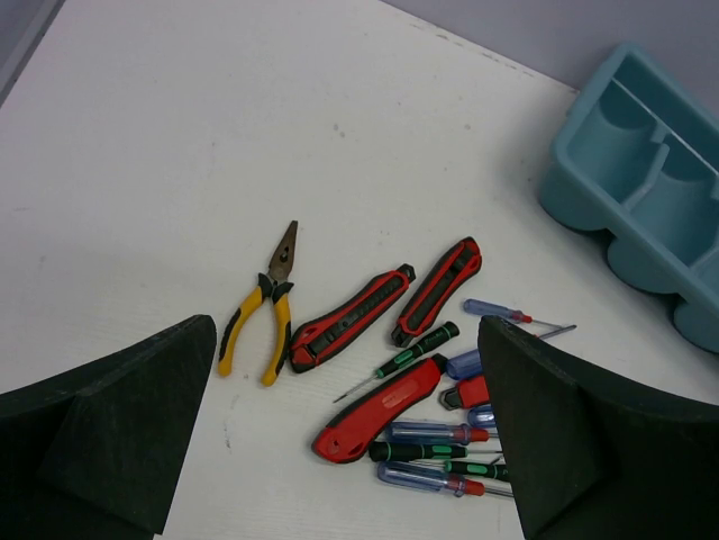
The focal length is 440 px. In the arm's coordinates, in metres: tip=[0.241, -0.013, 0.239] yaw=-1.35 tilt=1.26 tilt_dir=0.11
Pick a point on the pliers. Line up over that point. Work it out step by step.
Pliers: pixel (273, 286)
Where the gripper would land: (258, 392)
Offset right in the picture ≈ 0.005 m
Offset up in the picture ≈ 0.094 m
Picture right, in the arm's axes = (cos(yaw), sin(yaw)) = (cos(-1.35), sin(-1.35)) = (0.219, -0.976)
Picture up, in the arm's axes = (-sin(yaw), cos(yaw)) = (0.976, 0.219)
Move = offset right × picture right + offset up × picture up = 0.005 × (0.219, -0.976) + 0.094 × (0.976, 0.219) = (0.093, 0.016) m
Target = tip + move = (0.241, -0.013) + (0.093, 0.016) = (0.334, 0.003) m
Length of the move = √(0.093² + 0.016²) = 0.094 m
Lined up to begin with (within 0.02 m)? 0.094 ≥ 0.02, so no
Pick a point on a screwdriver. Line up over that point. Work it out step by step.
Screwdriver: pixel (447, 331)
Where the gripper would land: (258, 392)
Offset right in the picture ≈ 0.179 m
Offset up in the picture ≈ 0.064 m
Picture right, in the arm's axes = (cos(yaw), sin(yaw)) = (cos(-1.35), sin(-1.35)) = (0.219, -0.976)
Picture up, in the arm's axes = (-sin(yaw), cos(yaw)) = (0.976, 0.219)
Move = offset right × picture right + offset up × picture up = 0.179 × (0.219, -0.976) + 0.064 × (0.976, 0.219) = (0.102, -0.161) m
Target = tip + move = (0.241, -0.013) + (0.102, -0.161) = (0.343, -0.174) m
Length of the move = √(0.102² + (-0.161)²) = 0.191 m
Lined up to begin with (within 0.02 m)? 0.191 ≥ 0.02, so no
